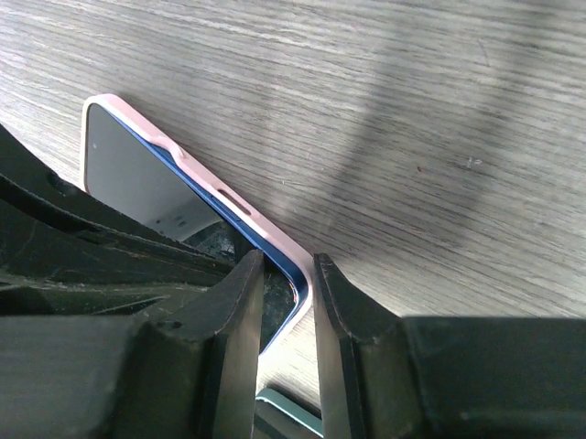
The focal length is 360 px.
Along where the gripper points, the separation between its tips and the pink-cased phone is 7.4cm.
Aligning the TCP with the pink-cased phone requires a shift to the left.
